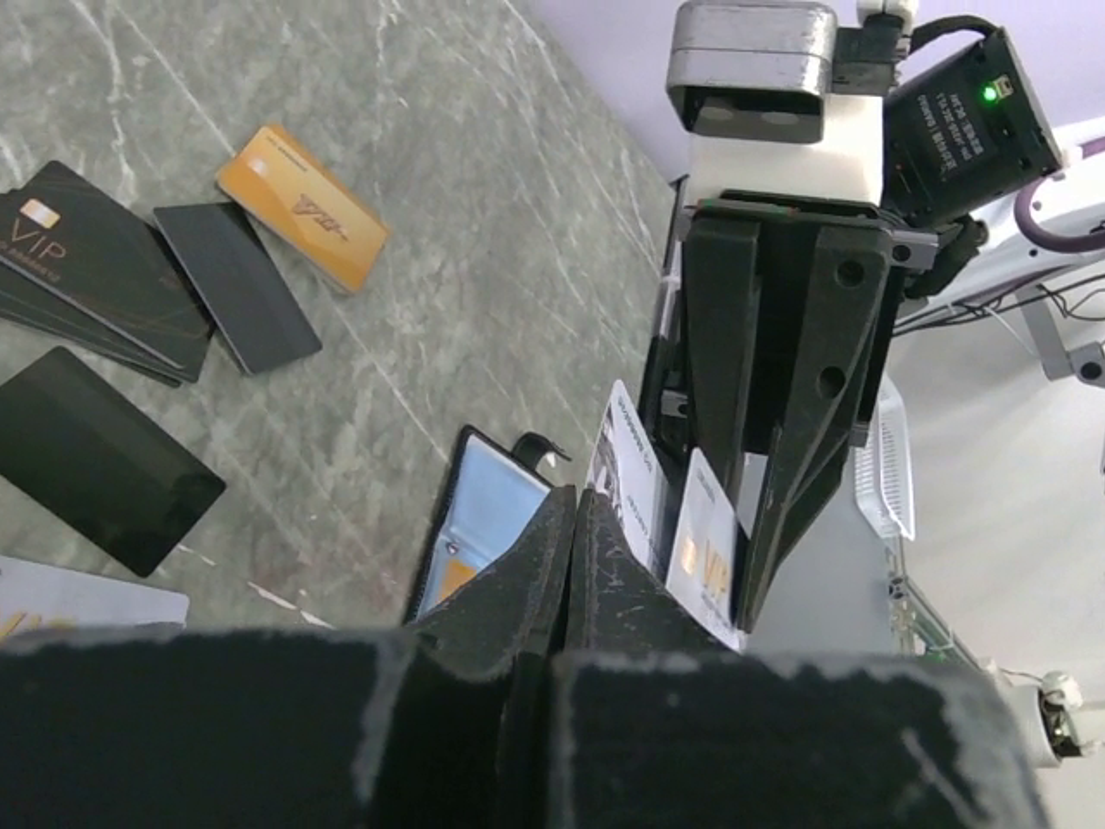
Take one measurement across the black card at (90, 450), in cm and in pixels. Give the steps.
Actual size ≈ 5.1 cm
Opposite edges: (45, 505), (130, 402)
Size in the image = √((130 - 45)² + (505 - 402)²) = 134 px
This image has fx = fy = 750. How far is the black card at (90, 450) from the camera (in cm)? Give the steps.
Depth = focal length · actual size / size in the image = 750 · 5.1 / 134 = 28.5 cm
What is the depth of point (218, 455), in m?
0.331
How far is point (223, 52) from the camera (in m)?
0.402
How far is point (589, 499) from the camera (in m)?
0.132
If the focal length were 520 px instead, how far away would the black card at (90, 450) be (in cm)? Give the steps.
Depth = focal length · actual size / size in the image = 520 · 5.1 / 134 = 19.8 cm
